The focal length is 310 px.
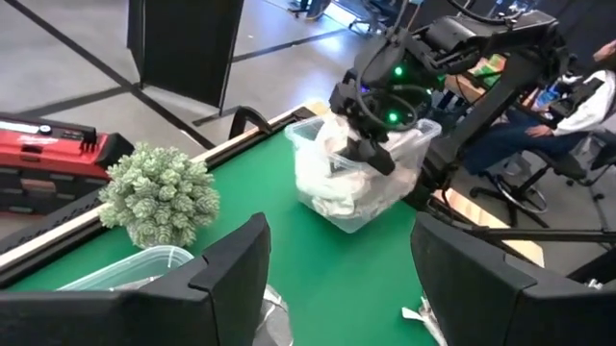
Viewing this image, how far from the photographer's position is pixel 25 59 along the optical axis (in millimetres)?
1828

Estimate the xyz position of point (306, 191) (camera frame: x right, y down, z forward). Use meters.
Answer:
(-0.008, 0.028, 0.546)

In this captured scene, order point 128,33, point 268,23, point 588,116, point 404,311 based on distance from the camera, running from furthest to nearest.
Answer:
point 268,23 > point 128,33 > point 588,116 > point 404,311

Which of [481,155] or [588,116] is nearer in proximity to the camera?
[588,116]

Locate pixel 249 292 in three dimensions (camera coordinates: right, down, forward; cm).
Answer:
(-1.6, 3.0, 8.0)

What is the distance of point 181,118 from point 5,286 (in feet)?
5.603

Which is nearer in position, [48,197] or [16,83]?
[48,197]

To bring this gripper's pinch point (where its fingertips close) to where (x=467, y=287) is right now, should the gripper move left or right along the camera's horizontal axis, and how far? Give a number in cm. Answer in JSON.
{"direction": "right", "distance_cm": 2.7}

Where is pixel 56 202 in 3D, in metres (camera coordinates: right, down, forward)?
(-0.942, 0.098, 1.139)

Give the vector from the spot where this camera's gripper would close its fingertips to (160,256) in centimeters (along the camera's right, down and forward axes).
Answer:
(-15.6, 5.9, 19.1)

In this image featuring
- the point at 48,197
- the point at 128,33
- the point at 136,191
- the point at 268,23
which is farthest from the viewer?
the point at 268,23

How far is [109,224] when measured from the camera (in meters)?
0.376

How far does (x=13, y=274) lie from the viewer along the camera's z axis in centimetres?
35.8

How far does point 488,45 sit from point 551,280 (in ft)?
1.462

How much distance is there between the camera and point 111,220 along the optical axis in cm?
37.5

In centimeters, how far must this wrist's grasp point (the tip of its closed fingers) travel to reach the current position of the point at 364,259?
49.9

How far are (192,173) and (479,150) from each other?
7.696 feet

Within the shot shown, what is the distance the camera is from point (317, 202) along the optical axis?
1.766 ft

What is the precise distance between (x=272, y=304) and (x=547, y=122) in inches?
83.39

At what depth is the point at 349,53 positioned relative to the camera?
3818 millimetres

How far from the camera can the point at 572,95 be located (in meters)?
1.716

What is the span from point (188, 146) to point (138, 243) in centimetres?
149.6

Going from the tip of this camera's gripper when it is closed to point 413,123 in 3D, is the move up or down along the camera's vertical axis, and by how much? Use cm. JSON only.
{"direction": "up", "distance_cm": 9.4}

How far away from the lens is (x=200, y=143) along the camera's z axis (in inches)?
71.91

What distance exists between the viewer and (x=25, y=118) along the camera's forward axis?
100.6cm

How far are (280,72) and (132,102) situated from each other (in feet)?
4.371
